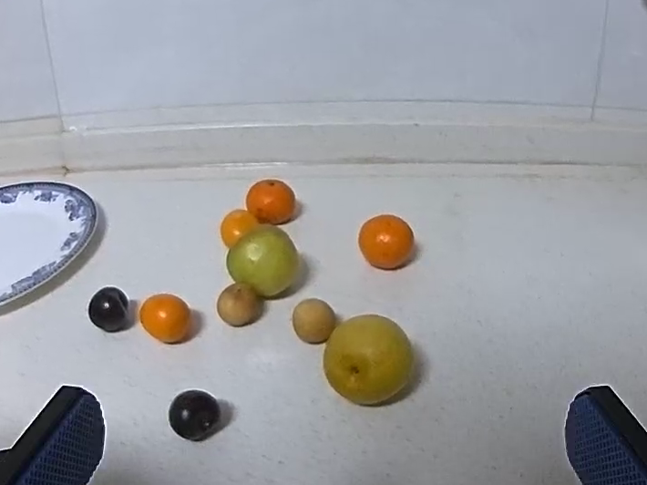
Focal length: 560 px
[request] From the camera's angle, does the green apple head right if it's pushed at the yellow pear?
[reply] yes
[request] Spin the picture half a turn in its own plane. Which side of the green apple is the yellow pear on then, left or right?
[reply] left
